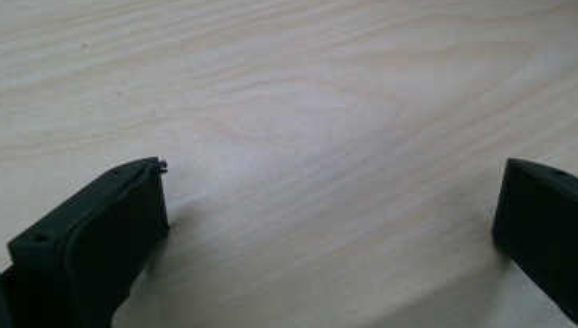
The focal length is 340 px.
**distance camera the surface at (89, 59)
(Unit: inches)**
Looks like 5.0 inches.

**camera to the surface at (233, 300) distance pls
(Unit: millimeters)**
Depth: 90 millimeters.

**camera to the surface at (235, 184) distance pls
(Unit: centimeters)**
Looks like 10.4 centimeters.

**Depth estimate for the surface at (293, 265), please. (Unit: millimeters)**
That's 93 millimeters.

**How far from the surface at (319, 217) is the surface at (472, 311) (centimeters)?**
It comes to 4.6 centimeters.

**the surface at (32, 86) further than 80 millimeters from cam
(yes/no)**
Yes.

